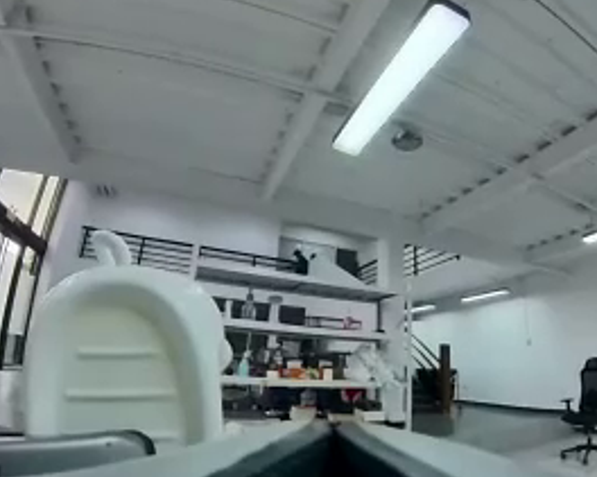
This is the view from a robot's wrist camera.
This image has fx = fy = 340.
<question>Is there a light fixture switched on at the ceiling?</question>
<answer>Yes, a ceiling light is switched on.</answer>
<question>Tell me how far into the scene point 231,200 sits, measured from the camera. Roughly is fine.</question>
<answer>roughly 3.3 meters</answer>
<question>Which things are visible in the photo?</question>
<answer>White ridged plastic object, shelves with assorted items, ceiling lights, black office chair, railings</answer>
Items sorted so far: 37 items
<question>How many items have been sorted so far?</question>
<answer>So far, 37 items have been sorted.</answer>
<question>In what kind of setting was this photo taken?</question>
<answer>A spacious indoor room with white walls</answer>
